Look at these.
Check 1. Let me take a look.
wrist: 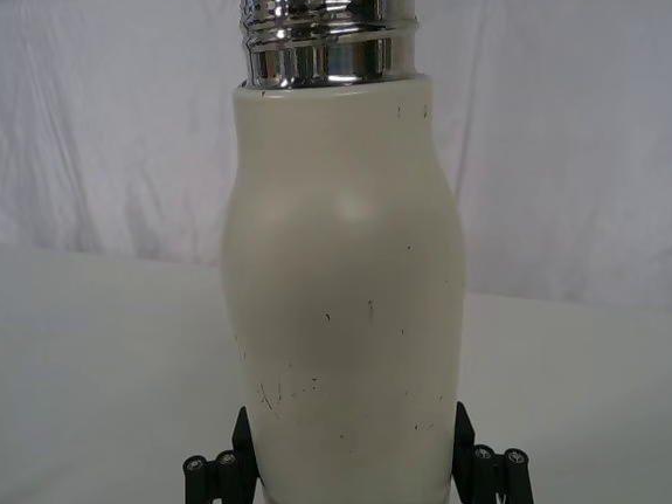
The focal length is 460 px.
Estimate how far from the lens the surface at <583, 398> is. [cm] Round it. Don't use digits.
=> twenty-nine centimetres
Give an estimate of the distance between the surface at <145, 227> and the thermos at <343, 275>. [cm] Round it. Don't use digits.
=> fifty-eight centimetres
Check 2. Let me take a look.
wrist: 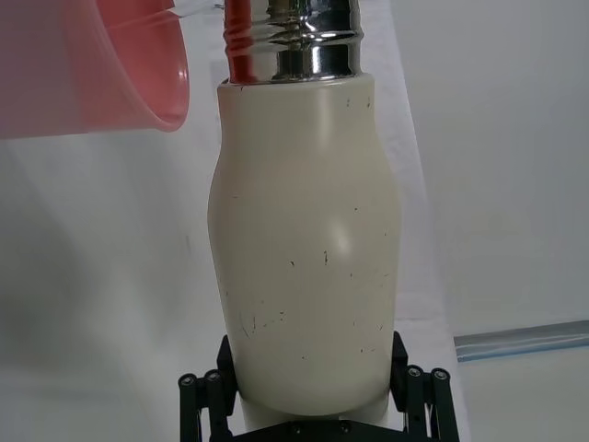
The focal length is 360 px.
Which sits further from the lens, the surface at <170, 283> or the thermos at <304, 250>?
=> the surface at <170, 283>
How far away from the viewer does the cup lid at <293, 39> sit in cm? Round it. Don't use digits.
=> ten centimetres
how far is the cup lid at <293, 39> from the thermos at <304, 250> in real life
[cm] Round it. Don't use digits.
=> six centimetres
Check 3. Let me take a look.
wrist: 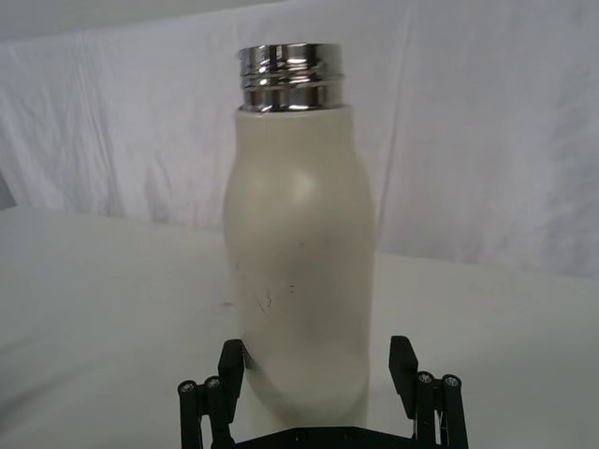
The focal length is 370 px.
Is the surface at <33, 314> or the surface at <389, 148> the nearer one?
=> the surface at <33, 314>
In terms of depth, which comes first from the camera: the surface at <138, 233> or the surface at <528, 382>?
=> the surface at <528, 382>
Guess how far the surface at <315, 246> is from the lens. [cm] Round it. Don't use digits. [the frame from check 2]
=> eleven centimetres
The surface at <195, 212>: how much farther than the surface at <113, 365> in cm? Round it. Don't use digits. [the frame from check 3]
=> thirty-three centimetres
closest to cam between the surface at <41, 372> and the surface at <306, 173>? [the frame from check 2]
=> the surface at <306, 173>
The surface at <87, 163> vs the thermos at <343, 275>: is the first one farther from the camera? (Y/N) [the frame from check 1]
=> Y
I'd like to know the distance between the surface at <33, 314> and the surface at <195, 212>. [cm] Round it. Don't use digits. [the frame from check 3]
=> thirty centimetres
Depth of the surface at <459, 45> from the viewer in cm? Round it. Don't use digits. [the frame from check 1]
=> forty-one centimetres
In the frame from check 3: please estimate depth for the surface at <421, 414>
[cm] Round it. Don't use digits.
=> fourteen centimetres
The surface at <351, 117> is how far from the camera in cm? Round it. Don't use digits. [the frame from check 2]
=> ten centimetres
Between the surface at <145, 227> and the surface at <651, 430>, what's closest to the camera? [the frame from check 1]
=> the surface at <651, 430>
